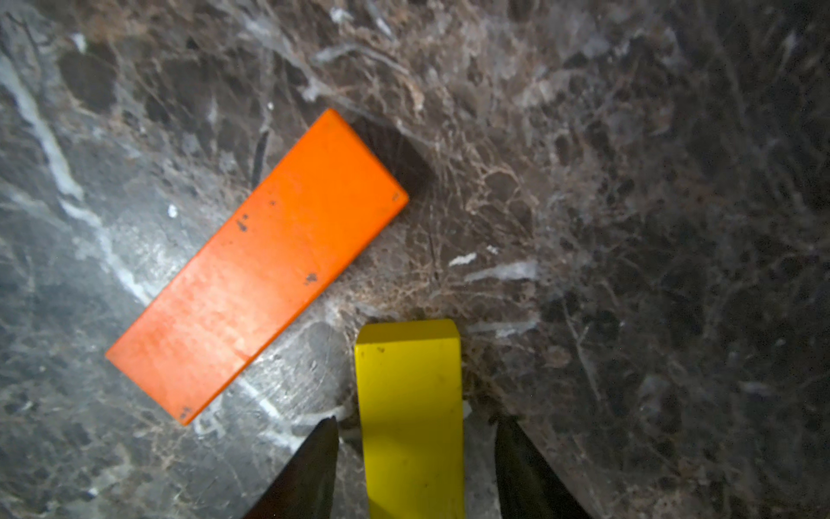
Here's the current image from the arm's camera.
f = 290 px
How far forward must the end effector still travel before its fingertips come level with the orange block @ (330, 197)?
Approx. 1.1 centimetres.
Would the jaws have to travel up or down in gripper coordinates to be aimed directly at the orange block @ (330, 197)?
Up.
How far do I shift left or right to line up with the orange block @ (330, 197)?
2.1 centimetres to the left.
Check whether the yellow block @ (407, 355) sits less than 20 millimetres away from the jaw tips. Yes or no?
No.
